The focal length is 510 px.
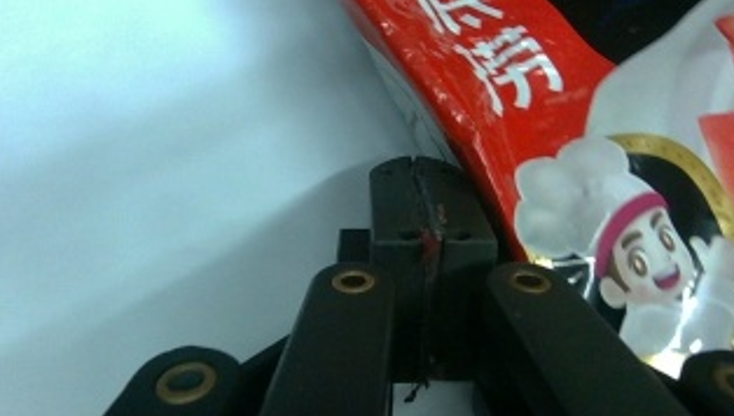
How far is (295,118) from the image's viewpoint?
4.60 inches

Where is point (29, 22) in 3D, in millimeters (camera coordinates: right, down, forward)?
(-80, -44, 117)

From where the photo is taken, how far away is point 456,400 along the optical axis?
0.104 metres

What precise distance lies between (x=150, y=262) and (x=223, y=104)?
0.127ft

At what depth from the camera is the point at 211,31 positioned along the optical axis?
120 millimetres

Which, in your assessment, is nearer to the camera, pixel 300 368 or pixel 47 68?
pixel 300 368

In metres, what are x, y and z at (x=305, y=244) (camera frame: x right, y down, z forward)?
(-0.013, 0.008, 0.110)

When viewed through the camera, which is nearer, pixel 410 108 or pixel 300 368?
pixel 300 368

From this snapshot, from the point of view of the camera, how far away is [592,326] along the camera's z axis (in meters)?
0.064

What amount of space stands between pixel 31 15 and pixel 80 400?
0.088 meters

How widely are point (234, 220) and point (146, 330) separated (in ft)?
0.092

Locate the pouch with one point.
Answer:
(688,80)

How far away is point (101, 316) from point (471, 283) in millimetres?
74

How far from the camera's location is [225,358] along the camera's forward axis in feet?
0.204

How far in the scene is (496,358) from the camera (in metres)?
0.072

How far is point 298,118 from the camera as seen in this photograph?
0.117 meters

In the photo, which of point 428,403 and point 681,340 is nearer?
point 681,340

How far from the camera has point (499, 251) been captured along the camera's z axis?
3.24 inches
